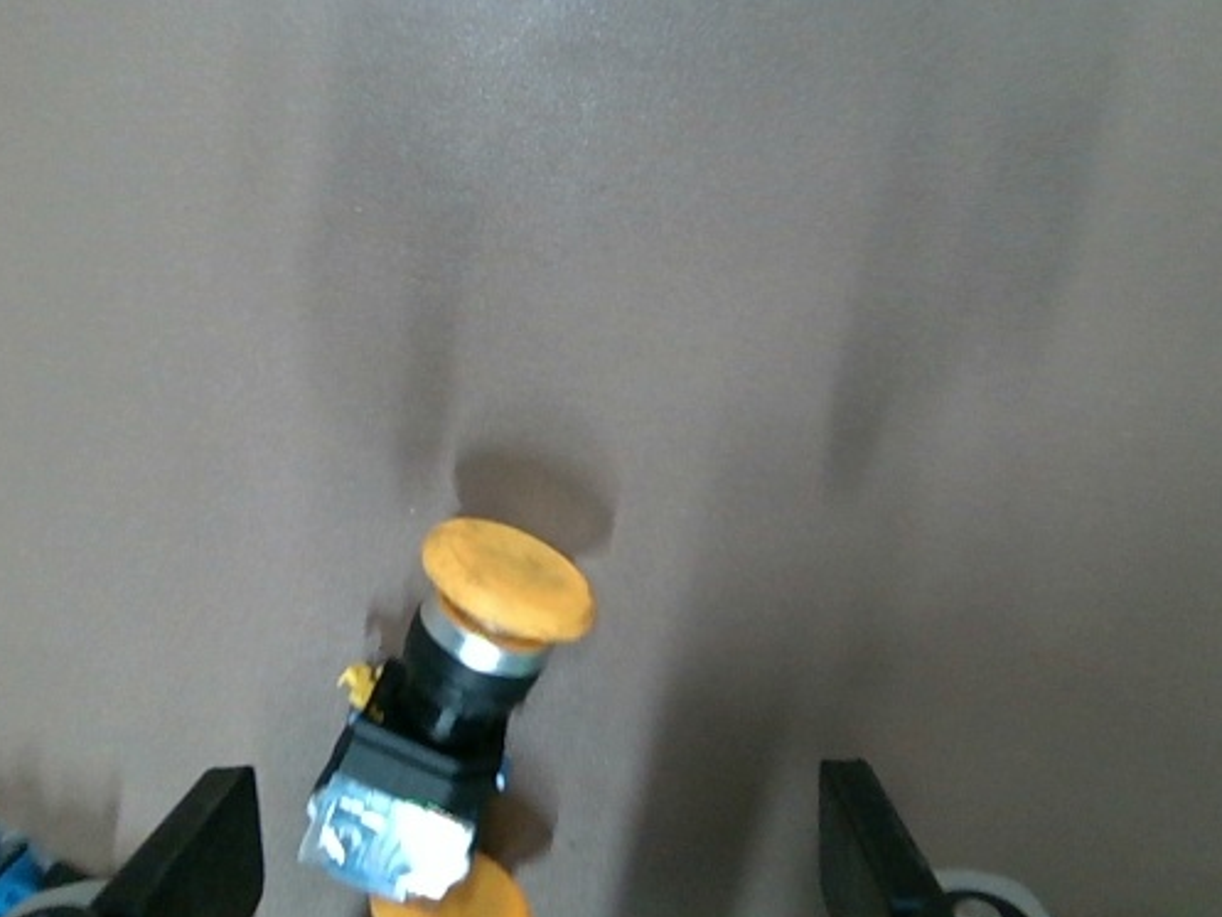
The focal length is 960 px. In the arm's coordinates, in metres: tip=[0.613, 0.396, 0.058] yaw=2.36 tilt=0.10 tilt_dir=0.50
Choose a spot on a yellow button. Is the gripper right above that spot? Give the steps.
Yellow button: pixel (512, 583)
Where the gripper would land: (560, 641)
Gap right in the image ~ -0.007 m
Gap up in the image ~ 0.025 m
Image right, in the arm's axes = (cos(yaw), sin(yaw)) = (cos(2.36), sin(2.36)) = (-0.710, 0.704)
Image up, in the arm's axes = (-sin(yaw), cos(yaw)) = (-0.704, -0.710)
Move = gap right * image right + gap up * image up = -0.007 * (-0.710, 0.704) + 0.025 * (-0.704, -0.710) = (-0.013, -0.023) m
Goal = tip + move = (0.613, 0.396) + (-0.013, -0.023) = (0.600, 0.373) m
Distance to move = sqrt((-0.013)**2 + (-0.023)**2) = 0.026 m
Lined up (within 0.02 m)? 0.026 >= 0.02, so no
